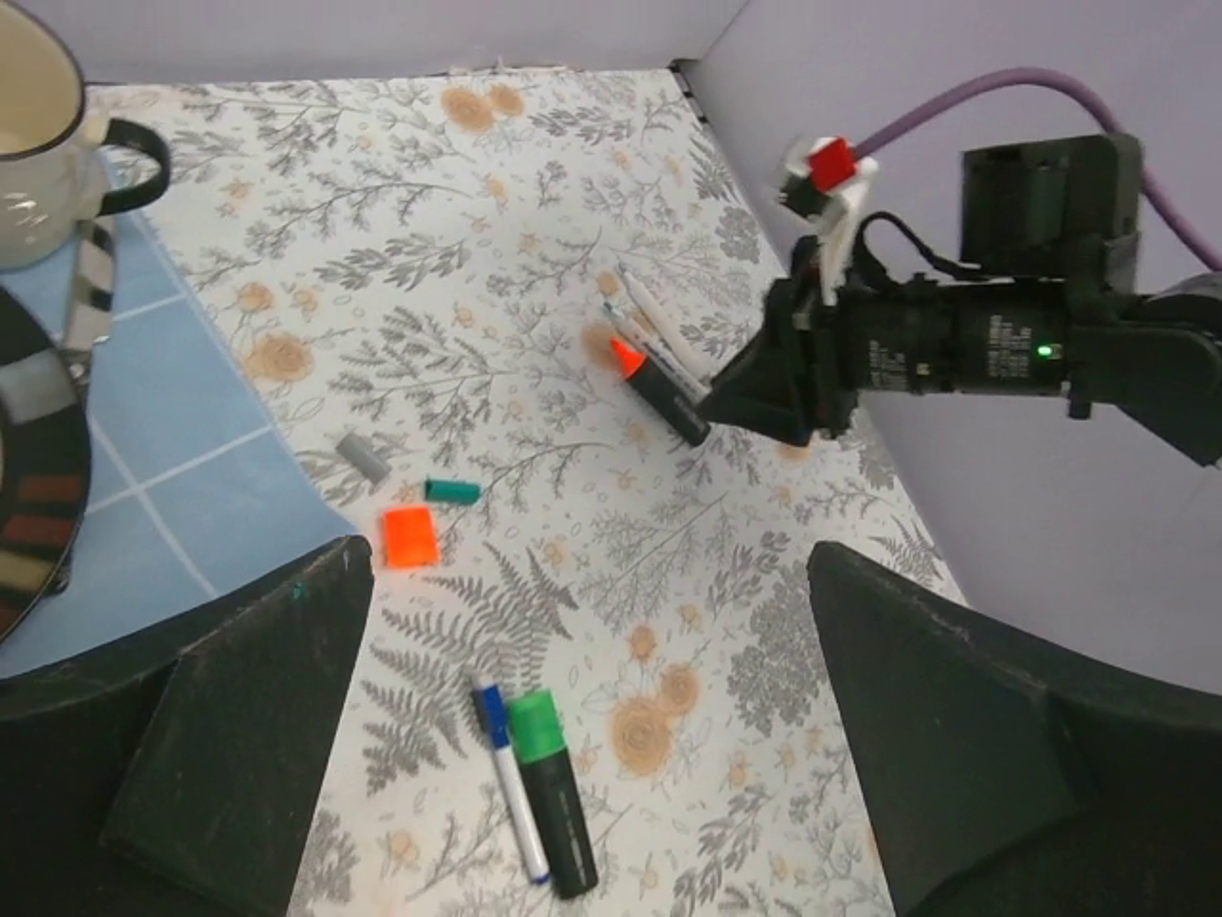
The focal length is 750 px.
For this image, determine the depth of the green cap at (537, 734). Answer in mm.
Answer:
approximately 399 millimetres
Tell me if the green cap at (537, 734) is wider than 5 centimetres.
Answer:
no
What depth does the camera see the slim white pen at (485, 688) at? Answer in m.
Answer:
approximately 0.395 metres
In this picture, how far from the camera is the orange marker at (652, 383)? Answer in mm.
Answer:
approximately 535 millimetres
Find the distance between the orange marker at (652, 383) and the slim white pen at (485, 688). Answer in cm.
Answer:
approximately 24.5 centimetres
